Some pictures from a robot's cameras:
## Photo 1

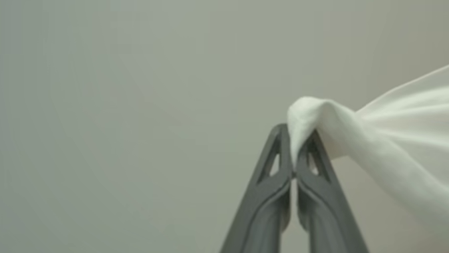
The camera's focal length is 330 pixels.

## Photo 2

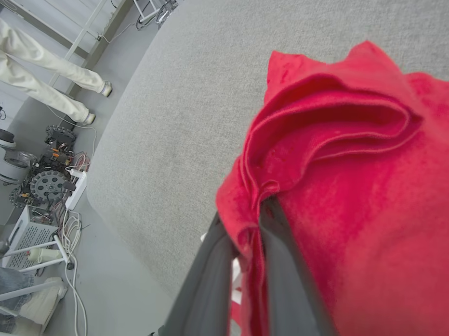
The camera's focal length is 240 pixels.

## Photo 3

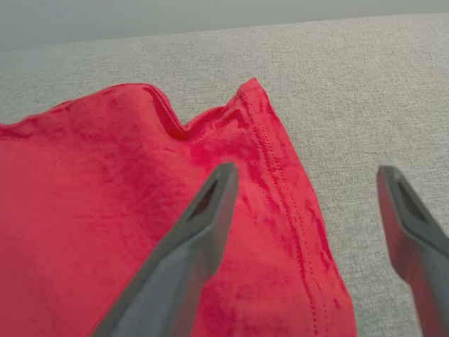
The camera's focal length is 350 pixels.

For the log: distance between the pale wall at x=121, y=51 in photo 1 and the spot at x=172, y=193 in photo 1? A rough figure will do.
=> The vector from the pale wall at x=121, y=51 in photo 1 to the spot at x=172, y=193 in photo 1 has a length of 16 cm.
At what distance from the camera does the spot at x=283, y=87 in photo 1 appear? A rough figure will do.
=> The distance between the lens and the spot at x=283, y=87 in photo 1 is 34 cm.
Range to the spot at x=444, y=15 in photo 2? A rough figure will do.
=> Relative to the camera, the spot at x=444, y=15 in photo 2 sits at a depth of 13 cm.
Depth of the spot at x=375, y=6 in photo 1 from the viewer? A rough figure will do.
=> From the lens, the spot at x=375, y=6 in photo 1 is about 33 cm away.
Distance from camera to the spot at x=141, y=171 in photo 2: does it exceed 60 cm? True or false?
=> false
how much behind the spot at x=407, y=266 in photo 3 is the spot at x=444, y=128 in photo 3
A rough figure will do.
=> How much farther the spot at x=444, y=128 in photo 3 is than the spot at x=407, y=266 in photo 3 from the camera: 13 cm.
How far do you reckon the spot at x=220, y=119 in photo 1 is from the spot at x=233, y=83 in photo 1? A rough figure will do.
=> Straight-line distance, the spot at x=220, y=119 in photo 1 to the spot at x=233, y=83 in photo 1: 4 cm.
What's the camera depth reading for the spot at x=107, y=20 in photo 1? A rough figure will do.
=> The camera sees the spot at x=107, y=20 in photo 1 at a depth of 33 cm.
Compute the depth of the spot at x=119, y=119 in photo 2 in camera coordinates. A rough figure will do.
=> The spot at x=119, y=119 in photo 2 is at a depth of 44 cm.
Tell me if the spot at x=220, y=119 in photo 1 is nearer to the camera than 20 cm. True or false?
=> false
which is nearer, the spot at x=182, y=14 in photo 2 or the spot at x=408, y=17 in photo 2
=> Between the spot at x=182, y=14 in photo 2 and the spot at x=408, y=17 in photo 2, the one more in the foreground is the spot at x=408, y=17 in photo 2.
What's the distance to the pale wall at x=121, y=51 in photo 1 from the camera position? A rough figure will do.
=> From the look of it, the pale wall at x=121, y=51 in photo 1 is 33 cm from the camera.
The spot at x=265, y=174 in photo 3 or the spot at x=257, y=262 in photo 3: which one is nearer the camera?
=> Of the spot at x=257, y=262 in photo 3 and the spot at x=265, y=174 in photo 3, the one nearer the lens is the spot at x=257, y=262 in photo 3.
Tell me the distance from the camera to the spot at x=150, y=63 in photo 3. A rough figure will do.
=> The spot at x=150, y=63 in photo 3 has a depth from the camera of 33 cm.
